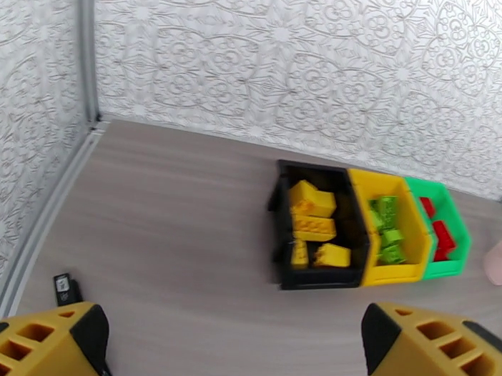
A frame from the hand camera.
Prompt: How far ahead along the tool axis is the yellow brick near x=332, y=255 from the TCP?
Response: 24.2 cm

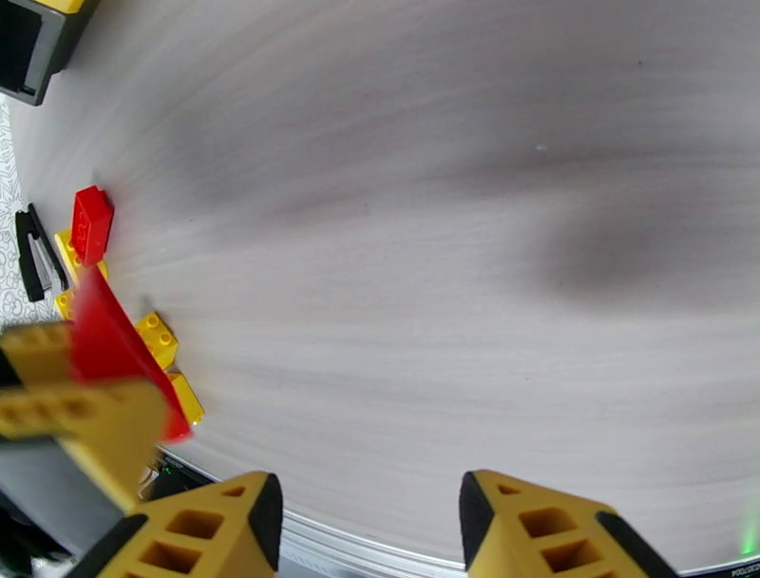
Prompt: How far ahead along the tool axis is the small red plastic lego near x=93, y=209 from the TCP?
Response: 16.9 cm

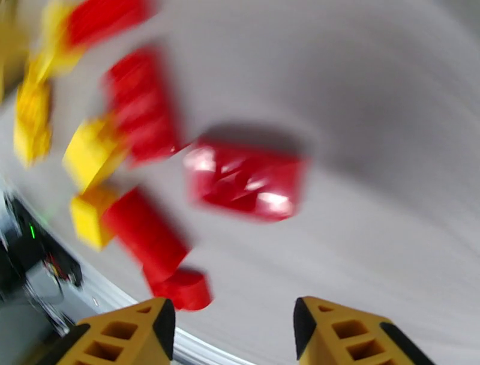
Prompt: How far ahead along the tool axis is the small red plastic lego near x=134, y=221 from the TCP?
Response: 7.2 cm

